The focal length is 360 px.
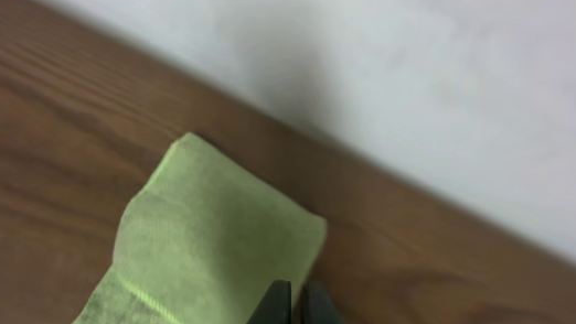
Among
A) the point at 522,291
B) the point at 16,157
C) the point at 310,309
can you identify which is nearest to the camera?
the point at 310,309

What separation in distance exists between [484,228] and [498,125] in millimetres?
127

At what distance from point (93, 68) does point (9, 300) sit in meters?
0.184

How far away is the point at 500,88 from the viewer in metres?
0.270

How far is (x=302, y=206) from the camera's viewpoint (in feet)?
1.025

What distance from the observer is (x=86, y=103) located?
0.290m

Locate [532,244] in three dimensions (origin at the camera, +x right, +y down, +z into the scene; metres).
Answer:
(0.266, 0.089, 0.379)

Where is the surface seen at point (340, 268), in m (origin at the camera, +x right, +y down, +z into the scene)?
(0.045, 0.090, 0.301)

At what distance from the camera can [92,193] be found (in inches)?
10.42

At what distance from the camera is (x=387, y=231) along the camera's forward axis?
329mm

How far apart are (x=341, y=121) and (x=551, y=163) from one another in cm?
18.9

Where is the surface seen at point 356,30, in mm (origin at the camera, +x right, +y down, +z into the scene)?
(53, -101, 277)

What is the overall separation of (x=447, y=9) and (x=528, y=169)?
17.6 cm

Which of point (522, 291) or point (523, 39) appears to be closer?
point (523, 39)

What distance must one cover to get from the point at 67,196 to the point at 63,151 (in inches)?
1.43

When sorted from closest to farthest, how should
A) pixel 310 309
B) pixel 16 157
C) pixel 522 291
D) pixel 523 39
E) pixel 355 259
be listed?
pixel 310 309, pixel 523 39, pixel 16 157, pixel 355 259, pixel 522 291

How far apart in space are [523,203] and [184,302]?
1.102 feet

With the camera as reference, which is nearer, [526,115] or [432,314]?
[526,115]

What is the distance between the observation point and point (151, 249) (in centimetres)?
24.7

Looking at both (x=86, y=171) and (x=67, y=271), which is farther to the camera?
(x=86, y=171)

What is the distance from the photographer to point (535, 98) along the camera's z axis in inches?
10.44

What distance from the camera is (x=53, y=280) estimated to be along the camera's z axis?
23.6 centimetres

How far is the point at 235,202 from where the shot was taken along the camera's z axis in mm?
289
